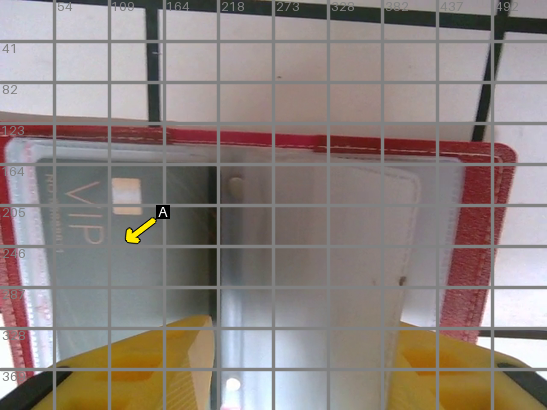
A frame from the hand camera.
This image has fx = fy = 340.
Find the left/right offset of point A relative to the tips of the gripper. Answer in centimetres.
left 4.7 centimetres

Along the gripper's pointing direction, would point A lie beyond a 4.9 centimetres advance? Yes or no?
no

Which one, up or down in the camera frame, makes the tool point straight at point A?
up

